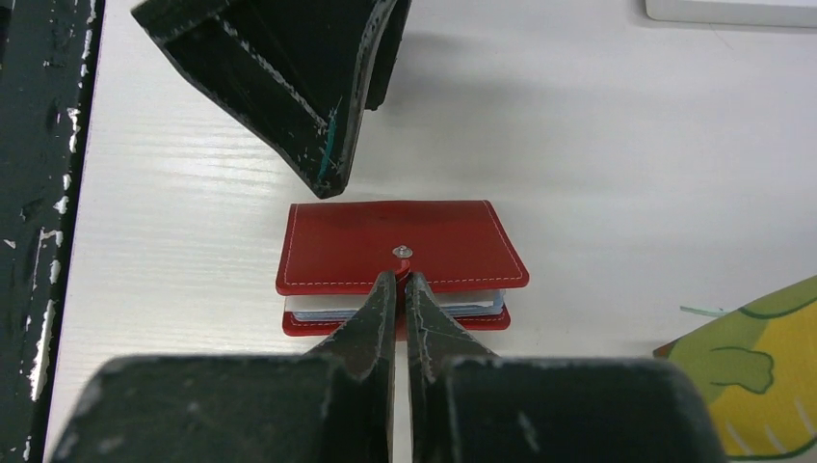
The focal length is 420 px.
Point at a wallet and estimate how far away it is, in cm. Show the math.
Pixel: (440, 238)
Endpoints: (278, 270), (522, 263)
Apparent size = √((522 − 278)² + (270 − 263)²) = 244 px
Actual size ≈ 10.2 cm
Distance = focal length × actual size ÷ apparent size = 420 × 10.2 ÷ 244 = 17.6 cm
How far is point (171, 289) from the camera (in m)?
0.215
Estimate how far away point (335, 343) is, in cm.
8.3
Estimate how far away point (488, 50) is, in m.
0.258
